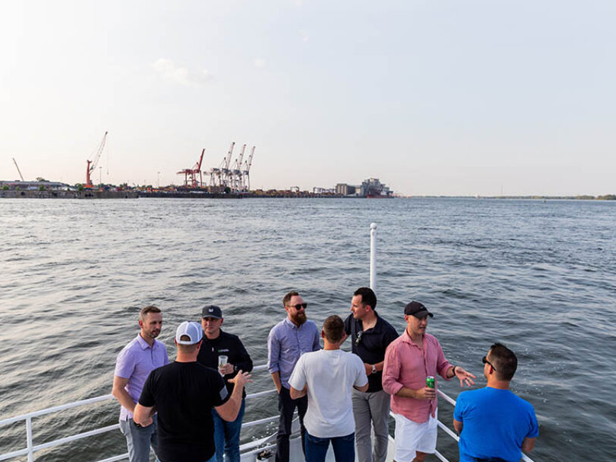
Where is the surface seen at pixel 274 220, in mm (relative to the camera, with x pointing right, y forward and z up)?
(-5552, 65110, 1694)

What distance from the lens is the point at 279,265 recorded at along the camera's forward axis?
25.9 m

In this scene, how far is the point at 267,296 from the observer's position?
18228 millimetres

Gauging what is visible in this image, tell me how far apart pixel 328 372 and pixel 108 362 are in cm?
974

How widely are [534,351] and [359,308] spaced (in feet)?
35.0

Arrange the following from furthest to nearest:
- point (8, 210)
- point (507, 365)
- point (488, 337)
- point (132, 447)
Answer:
point (8, 210)
point (488, 337)
point (132, 447)
point (507, 365)

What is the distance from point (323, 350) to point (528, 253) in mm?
34062

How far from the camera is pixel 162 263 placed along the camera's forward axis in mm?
25789

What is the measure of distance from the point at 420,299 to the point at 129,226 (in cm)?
4325

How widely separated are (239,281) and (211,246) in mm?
14125

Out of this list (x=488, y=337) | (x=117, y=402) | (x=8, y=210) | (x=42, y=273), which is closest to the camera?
(x=117, y=402)

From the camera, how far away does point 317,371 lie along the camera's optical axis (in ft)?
11.0

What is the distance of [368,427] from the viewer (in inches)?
169

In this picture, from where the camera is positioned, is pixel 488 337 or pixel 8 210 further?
pixel 8 210

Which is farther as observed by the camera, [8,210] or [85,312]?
[8,210]

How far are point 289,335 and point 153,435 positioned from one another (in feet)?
5.48

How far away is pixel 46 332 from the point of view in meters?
13.1

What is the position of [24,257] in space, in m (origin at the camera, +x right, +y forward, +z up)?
(-20.03, 27.17, -1.87)

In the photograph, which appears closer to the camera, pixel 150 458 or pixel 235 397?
pixel 235 397

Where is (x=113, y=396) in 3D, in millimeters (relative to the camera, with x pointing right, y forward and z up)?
(-1899, 3793, -1623)

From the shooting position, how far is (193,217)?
6808cm

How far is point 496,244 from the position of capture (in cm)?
3834

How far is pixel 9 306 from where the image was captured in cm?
1597
